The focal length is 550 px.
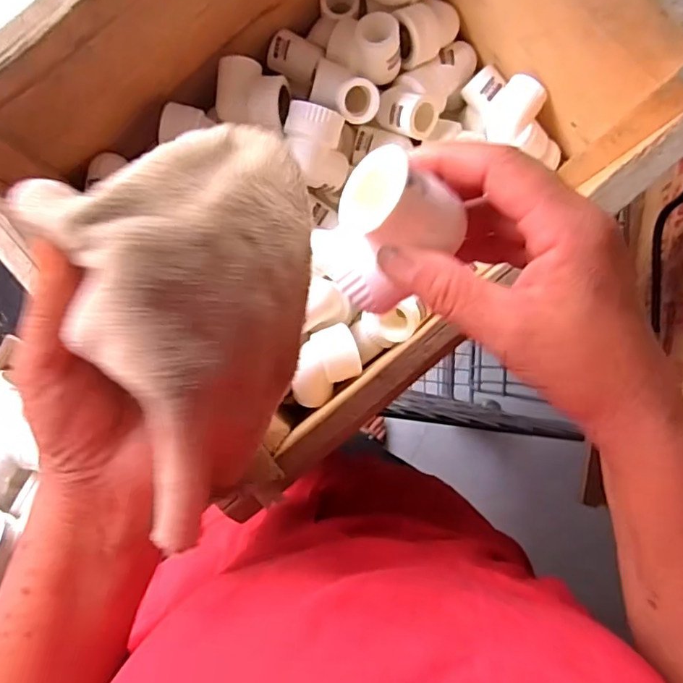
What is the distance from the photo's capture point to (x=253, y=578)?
251 mm

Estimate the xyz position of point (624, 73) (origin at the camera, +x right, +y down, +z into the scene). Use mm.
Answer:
(194, -184, 381)

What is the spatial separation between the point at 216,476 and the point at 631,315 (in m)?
0.192

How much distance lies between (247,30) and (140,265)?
363 mm

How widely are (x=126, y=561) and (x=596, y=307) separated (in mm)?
224

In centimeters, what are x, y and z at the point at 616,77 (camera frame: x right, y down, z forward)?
(19.3, -18.5, 38.9)

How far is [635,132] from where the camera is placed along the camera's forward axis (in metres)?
0.378

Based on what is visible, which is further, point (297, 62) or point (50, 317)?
point (297, 62)

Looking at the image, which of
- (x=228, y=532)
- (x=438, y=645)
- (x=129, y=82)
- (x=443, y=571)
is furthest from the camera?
(x=129, y=82)

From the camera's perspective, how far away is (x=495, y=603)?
0.254 m

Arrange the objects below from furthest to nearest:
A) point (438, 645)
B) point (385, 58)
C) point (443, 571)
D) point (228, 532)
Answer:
point (385, 58), point (228, 532), point (443, 571), point (438, 645)

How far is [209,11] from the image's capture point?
0.402m

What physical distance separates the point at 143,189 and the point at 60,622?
190 mm

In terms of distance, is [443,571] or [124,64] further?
[124,64]

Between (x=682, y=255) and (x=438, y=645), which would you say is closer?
(x=438, y=645)

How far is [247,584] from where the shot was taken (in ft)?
0.811

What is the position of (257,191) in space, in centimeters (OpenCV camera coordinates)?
(-3.6, -6.4, 23.6)

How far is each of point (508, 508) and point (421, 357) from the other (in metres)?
1.097

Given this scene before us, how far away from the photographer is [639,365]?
20.5 centimetres

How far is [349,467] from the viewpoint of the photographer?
0.423 metres

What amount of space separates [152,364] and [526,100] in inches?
15.89

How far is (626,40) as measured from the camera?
36.2cm

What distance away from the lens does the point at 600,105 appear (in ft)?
1.371
